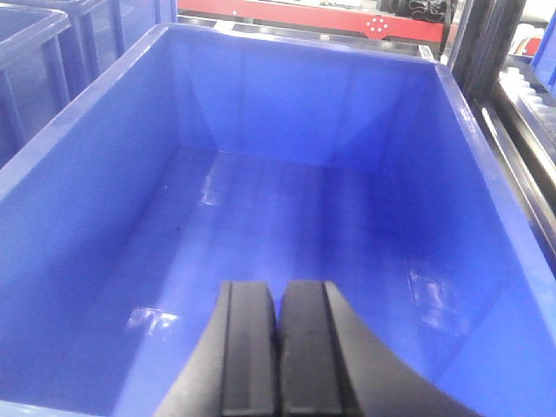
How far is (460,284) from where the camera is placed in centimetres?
35.0

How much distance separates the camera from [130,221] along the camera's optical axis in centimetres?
46.7

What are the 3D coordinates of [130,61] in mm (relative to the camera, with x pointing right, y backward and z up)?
(-150, -440, 136)

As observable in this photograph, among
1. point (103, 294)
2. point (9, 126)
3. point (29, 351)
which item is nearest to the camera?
point (29, 351)

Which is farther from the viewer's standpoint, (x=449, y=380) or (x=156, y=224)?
(x=156, y=224)

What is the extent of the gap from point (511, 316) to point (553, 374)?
0.05 m

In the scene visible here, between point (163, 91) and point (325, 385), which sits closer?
point (325, 385)

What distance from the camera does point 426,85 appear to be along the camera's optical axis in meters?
0.52

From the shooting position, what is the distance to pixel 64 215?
1.110ft

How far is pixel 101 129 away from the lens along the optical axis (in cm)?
38.2

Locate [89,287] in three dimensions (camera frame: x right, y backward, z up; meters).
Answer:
(-0.170, -0.391, -0.084)

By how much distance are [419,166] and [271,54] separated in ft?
0.73

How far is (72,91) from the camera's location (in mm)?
582

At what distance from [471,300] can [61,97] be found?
52.2 centimetres

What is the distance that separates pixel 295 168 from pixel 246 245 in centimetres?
16.6

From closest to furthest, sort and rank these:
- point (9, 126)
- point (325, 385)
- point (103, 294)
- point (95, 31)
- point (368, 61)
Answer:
point (325, 385)
point (103, 294)
point (9, 126)
point (368, 61)
point (95, 31)

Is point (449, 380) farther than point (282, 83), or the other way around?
point (282, 83)

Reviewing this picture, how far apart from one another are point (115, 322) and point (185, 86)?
31.2cm

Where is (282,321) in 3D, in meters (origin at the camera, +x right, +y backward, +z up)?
(0.001, -0.095, -0.028)

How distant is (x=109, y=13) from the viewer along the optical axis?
2.135ft

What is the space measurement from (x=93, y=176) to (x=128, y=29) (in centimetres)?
43.6

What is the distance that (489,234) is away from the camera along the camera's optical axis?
0.31 m

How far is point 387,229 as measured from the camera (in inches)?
20.41
